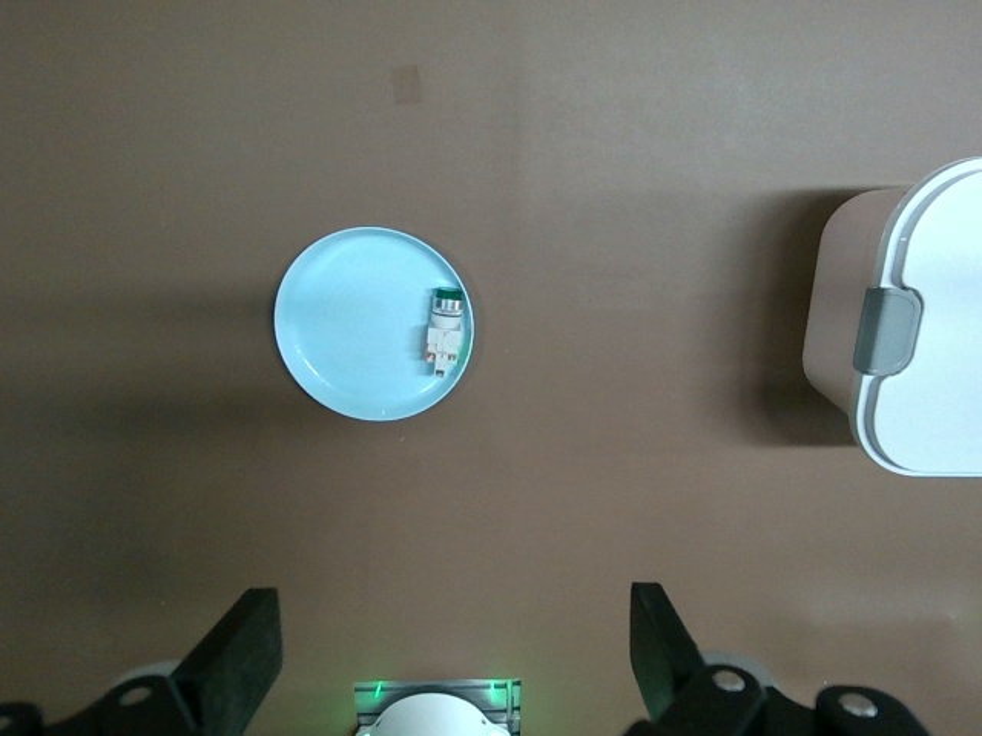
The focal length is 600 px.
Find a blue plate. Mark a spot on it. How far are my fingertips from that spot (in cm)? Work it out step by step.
Where the fingertips would meet: at (458, 598), depth ≈ 16.4 cm
Blue plate: at (356, 295), depth ≈ 55.9 cm
Forward = object depth - fingertip depth = 55.9 - 16.4 = 39.5 cm
Right of the fingertips ≈ -12.0 cm
Down from the fingertips ≈ -13.7 cm
Straight-line distance = √(forward² + right² + down²) = √(39.5² + (-12.0)² + (-13.7)²) = 43.5 cm
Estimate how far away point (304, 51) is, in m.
0.499
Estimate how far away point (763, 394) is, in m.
0.603
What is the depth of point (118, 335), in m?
0.567
